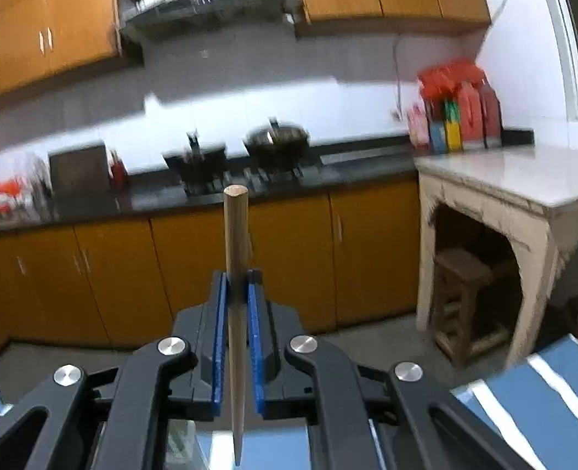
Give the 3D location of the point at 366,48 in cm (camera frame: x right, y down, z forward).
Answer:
(48.4, -105.6, 172.1)

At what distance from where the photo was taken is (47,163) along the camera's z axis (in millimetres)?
1707

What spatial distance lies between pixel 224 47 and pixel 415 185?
4.090ft

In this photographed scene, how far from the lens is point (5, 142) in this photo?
1630 mm

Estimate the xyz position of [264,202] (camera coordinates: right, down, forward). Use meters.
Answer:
(-0.100, -0.131, 1.364)

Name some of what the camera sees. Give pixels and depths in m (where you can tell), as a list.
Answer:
- stool (463, 294): 1.104 m
- blue striped tablecloth (567, 398)
- green utensil holder (183, 458): 0.253 m
- stone side table (540, 190)

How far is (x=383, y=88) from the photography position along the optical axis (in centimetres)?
179.8

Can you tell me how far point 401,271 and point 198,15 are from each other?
154.5cm

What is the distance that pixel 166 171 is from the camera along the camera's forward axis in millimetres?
1807

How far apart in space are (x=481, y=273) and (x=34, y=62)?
2.246 m

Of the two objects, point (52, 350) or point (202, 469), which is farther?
point (52, 350)

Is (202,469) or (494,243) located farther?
(494,243)

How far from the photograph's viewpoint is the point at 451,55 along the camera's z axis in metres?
1.769

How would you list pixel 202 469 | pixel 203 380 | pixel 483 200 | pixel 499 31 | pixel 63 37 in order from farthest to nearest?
1. pixel 499 31
2. pixel 63 37
3. pixel 483 200
4. pixel 202 469
5. pixel 203 380

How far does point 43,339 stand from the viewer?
1498 millimetres

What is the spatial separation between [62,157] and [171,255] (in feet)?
3.482

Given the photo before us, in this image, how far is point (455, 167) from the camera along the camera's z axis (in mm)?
1129

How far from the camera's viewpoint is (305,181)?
142.2cm
